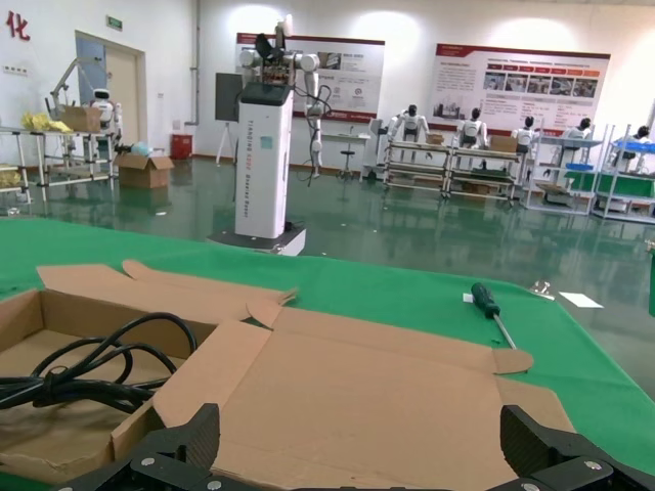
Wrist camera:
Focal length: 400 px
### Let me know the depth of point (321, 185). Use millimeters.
5957 mm.

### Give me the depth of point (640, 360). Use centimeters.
214.0 cm.

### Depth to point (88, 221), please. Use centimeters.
360.0 cm.

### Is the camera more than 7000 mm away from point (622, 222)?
No.

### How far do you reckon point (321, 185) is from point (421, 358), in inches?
220.8 in.

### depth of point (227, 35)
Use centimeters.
653.1 cm.

